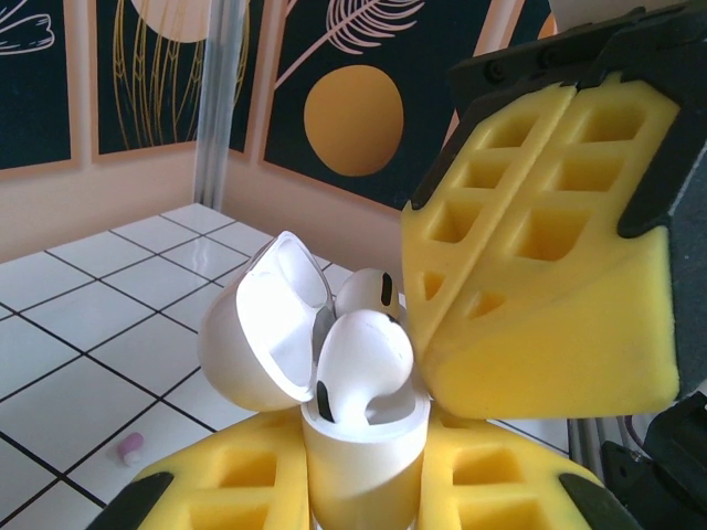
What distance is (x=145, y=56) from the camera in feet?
2.064

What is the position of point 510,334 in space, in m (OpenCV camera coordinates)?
(0.024, 0.010, 0.065)

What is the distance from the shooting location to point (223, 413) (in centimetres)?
42.3

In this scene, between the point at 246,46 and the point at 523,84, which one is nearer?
the point at 523,84

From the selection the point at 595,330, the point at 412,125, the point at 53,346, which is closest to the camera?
the point at 595,330

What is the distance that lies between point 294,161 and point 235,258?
0.220 m

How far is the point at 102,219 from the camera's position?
667 millimetres

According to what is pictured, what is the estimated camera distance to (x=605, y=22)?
97 millimetres

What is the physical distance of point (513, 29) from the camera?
59.8cm

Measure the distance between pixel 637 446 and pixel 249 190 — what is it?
2.395 ft

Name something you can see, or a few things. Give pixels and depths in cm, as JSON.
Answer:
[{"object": "white charging case", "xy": [366, 458], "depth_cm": 6.4}]

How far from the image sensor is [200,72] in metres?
0.744

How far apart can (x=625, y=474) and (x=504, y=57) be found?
52.8 cm

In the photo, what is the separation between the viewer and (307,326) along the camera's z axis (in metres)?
0.082

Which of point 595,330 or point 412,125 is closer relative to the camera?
point 595,330

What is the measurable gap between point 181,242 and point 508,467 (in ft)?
2.262

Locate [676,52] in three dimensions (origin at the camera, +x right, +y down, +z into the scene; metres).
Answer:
(0.056, -0.037, 0.074)

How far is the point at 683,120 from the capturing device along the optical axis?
6.5cm
